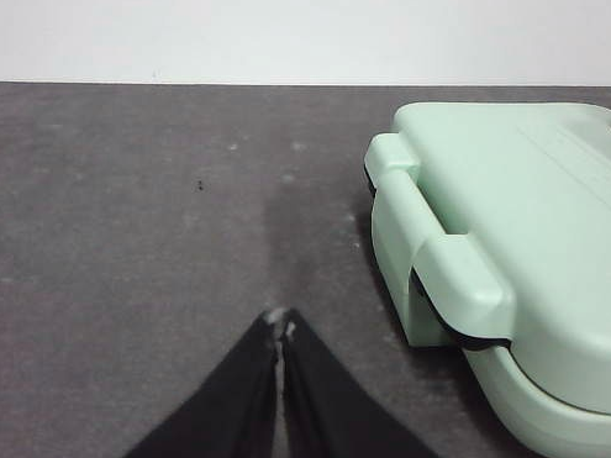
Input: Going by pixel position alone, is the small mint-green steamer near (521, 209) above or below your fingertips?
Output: Above.
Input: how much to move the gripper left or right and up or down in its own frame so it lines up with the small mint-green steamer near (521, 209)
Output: Right 11.6 cm and down 3.1 cm.
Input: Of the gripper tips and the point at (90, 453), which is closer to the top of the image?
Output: The gripper tips.
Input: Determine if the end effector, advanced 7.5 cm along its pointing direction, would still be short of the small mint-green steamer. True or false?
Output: True.
